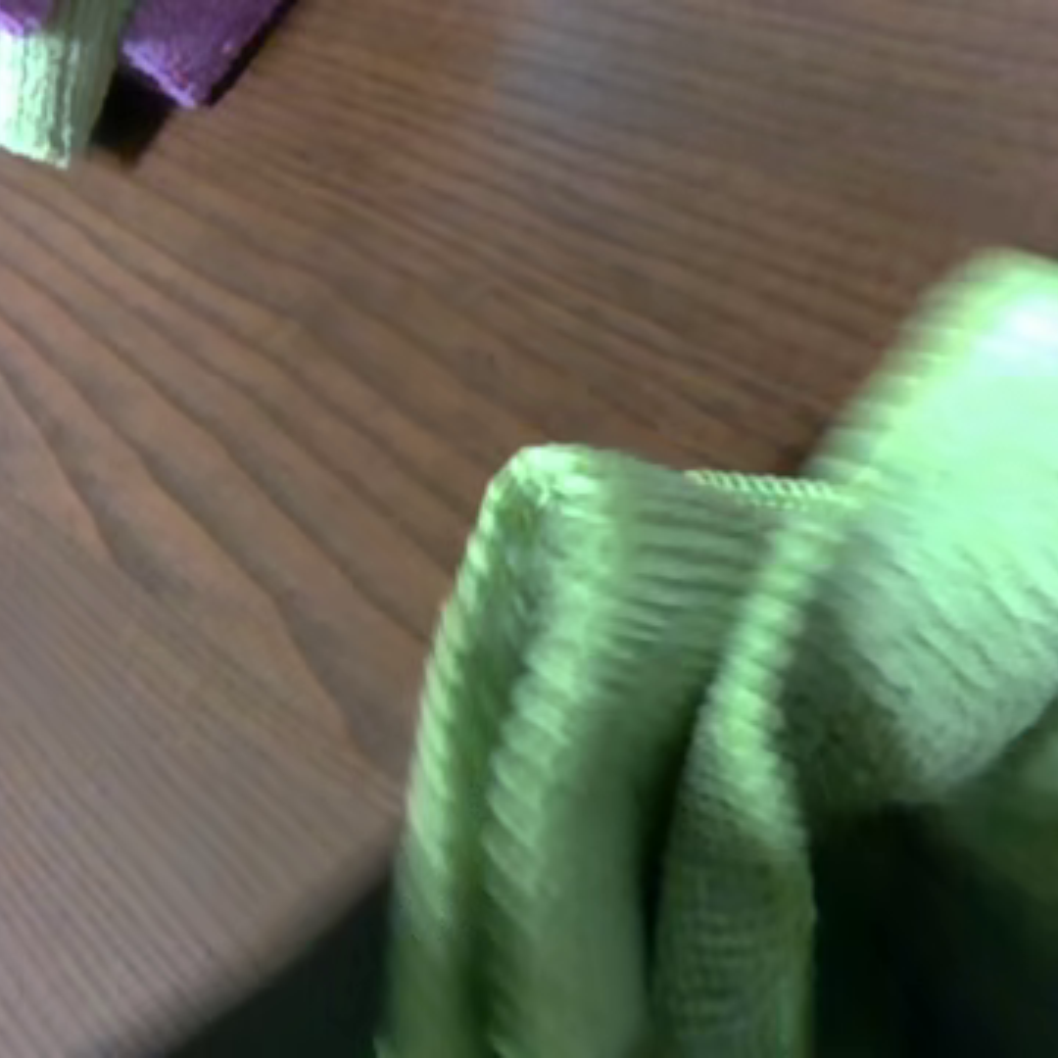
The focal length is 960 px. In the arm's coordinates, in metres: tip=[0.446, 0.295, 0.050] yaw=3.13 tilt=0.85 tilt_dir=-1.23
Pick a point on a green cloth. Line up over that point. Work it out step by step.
Green cloth: pixel (1056, 736)
Going straight down, the gripper lands at: (712, 874)
Offset right in the picture ~ 0.037 m
Offset up in the picture ~ 0.018 m
Picture right, in the arm's axes = (cos(yaw), sin(yaw)) = (cos(3.13), sin(3.13)) = (-1.000, 0.012)
Picture up, in the arm's axes = (-sin(yaw), cos(yaw)) = (-0.012, -1.000)
Move = offset right * picture right + offset up * picture up = 0.037 * (-1.000, 0.012) + 0.018 * (-0.012, -1.000) = (-0.037, -0.018) m
Target = tip + move = (0.446, 0.295) + (-0.037, -0.018) = (0.409, 0.277) m
Distance to move = sqrt((-0.037)**2 + (-0.018)**2) = 0.041 m
Lined up already (within 0.02 m)? 0.041 >= 0.02, so no
